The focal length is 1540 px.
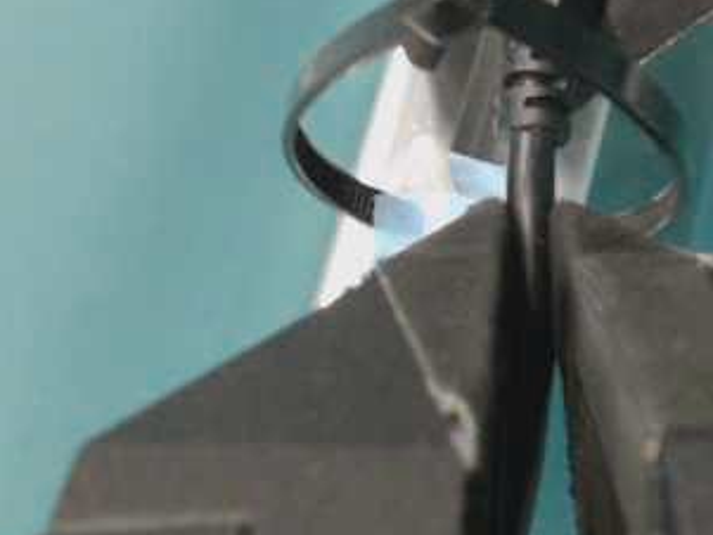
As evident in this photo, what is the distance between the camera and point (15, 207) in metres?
0.21

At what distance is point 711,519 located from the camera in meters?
0.08

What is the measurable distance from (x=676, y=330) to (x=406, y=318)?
19 mm

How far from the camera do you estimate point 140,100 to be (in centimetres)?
22.2

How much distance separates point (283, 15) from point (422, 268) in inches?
4.43

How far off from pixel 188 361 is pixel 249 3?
5.5 cm

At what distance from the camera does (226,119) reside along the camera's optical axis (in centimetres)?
22.3

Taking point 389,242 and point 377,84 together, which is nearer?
point 389,242

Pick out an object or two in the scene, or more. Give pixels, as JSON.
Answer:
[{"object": "wire", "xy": [536, 143]}]

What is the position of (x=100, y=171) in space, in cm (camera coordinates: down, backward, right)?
(-1.3, -21.8, -3.6)

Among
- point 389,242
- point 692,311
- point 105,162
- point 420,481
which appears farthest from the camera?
point 105,162

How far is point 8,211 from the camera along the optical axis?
8.47 inches

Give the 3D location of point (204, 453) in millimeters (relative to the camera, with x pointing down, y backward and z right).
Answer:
(10, -82, -8)

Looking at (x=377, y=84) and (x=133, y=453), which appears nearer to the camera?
(x=133, y=453)

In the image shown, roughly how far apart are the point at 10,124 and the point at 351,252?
5.8cm

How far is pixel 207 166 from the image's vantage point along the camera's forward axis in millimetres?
220

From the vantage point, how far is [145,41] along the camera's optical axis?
225 mm

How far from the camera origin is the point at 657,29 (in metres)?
0.15
